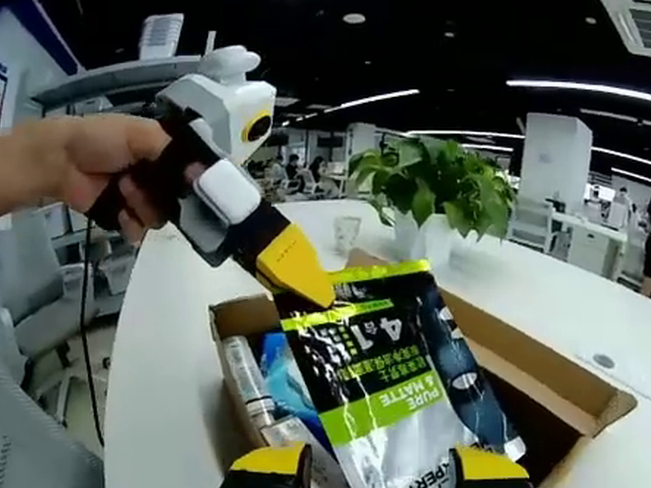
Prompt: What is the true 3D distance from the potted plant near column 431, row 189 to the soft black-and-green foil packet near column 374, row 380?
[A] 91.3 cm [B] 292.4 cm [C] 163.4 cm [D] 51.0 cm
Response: D

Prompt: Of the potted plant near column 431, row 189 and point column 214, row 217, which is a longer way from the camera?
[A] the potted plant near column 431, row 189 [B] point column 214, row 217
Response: A

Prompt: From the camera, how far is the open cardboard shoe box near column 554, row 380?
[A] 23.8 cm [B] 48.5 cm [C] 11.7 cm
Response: A

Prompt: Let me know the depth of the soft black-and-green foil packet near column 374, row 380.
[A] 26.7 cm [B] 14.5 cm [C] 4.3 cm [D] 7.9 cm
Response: B

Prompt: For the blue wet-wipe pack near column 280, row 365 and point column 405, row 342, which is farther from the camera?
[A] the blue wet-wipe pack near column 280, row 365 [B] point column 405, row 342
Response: A

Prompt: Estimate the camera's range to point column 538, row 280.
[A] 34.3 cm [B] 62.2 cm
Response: B

